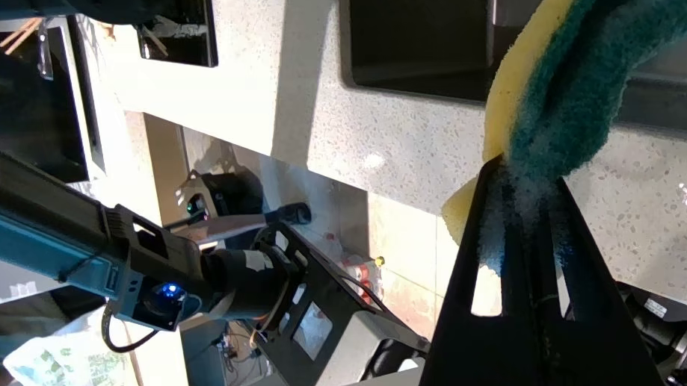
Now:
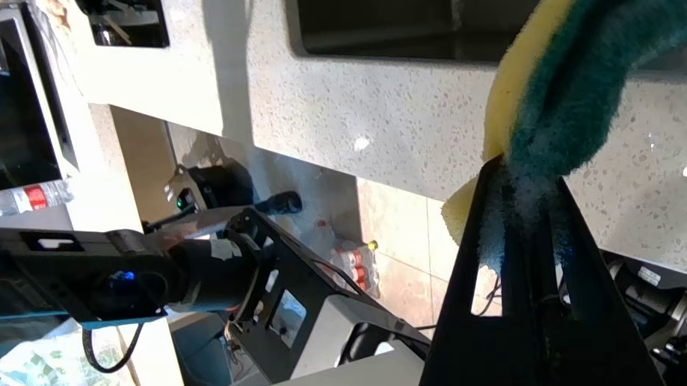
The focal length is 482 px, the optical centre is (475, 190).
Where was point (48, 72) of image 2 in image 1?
[86, 77]
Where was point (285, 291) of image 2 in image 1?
[312, 304]
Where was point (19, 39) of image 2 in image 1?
[62, 46]
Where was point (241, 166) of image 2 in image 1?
[253, 174]
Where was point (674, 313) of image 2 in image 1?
[678, 346]
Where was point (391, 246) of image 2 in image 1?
[397, 263]
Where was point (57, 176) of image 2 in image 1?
[84, 177]
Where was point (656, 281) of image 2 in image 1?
[662, 313]
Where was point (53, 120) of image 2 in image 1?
[86, 123]
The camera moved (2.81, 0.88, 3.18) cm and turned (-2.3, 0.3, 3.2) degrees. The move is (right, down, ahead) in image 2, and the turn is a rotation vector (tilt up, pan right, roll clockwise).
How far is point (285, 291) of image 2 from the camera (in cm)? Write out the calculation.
Match in image 1: (312, 304)
Lens distortion: small
Corrected for the turn = (312, 304) rotated by (2.3, -0.3, -3.2) degrees = (317, 293)
Parallax in x = 317 - 285 = 32 px
Pixels from centre = 317 - 475 = -158 px
Depth = (focal length * move right - pixels from centre * move ahead) / parallax = (482 * 2.81 - (-158) * 3.18) / 32 = (1354.42 - (-502.44)) / 32 = 1856.86 / 32 = 58.0 cm
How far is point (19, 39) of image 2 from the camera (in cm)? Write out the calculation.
Match in image 1: (62, 46)
Lens distortion: too large to triangulate
Depth: about 98.6 cm
